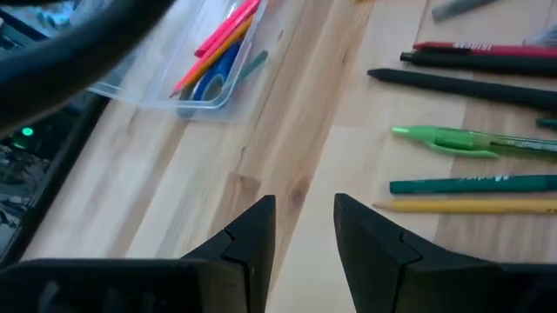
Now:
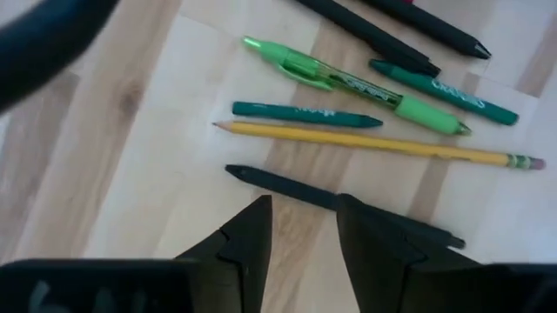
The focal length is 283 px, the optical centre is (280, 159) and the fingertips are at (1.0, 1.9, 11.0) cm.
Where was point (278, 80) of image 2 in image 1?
[432, 158]
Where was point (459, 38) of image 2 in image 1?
out of view
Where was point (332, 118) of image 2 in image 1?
[508, 183]
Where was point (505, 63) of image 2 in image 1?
out of view
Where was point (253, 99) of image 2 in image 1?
[410, 177]
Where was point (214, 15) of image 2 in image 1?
[363, 118]
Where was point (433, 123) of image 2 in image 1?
out of view
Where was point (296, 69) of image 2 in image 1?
[450, 144]
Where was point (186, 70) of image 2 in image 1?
[343, 163]
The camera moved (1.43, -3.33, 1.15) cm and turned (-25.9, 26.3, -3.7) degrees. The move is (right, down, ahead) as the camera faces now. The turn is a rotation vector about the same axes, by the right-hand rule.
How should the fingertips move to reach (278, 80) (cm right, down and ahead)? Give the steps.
Match in image 1: (432, 158)
Lens distortion: small
Without the rotation = (432, 158) rotated by (25.9, -26.3, 3.7) degrees = (299, 33)
Shift in y = 33 - 80 = -47 px
Pixels from centre = 33 - 159 = -126 px
Depth = (focal length * move down - pixels from centre * move ahead) / shift = (283 * (-3.33) - (-126) * 1.15) / (-47) = (-942.39 - (-144.9)) / (-47) = -797.49 / (-47) = 17.0 cm
Right of the camera = (x - centre x) * depth / focal length = (278 - 280) * 17.0 / 283 = -0.1 cm
Down from the camera = (y - centre y) * depth / focal length = (80 - 159) * 17.0 / 283 = -4.7 cm
From the fingertips = (right, down, depth) - fingertips = (-0.1, -4.7, 17.0) - (1.0, 1.9, 11.0) = (-1.1, -6.6, 6.0) cm
Between the fingers? no
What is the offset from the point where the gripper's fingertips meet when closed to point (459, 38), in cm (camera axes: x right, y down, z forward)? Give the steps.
Match in image 1: out of view, so can't triangulate
Depth: about 15.8 cm
Right of the camera: about 10.2 cm
Down from the camera: about -6.8 cm
From the fingertips = (right, down, depth) - fingertips = (10.2, -6.8, 15.8) - (1.0, 1.9, 11.0) = (9.2, -8.7, 4.8) cm
Between the fingers? no
